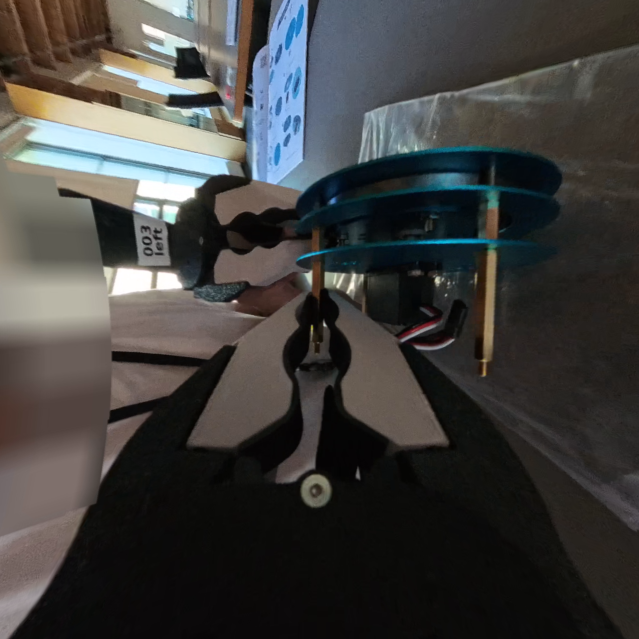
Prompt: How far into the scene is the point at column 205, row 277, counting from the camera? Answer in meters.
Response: 0.210 m

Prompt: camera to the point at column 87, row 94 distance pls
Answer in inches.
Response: 148.4 in

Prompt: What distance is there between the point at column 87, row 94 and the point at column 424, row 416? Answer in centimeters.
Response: 589.1 cm

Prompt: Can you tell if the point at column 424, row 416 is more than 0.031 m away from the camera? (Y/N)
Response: Y

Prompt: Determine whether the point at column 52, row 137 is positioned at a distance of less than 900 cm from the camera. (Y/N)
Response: Y

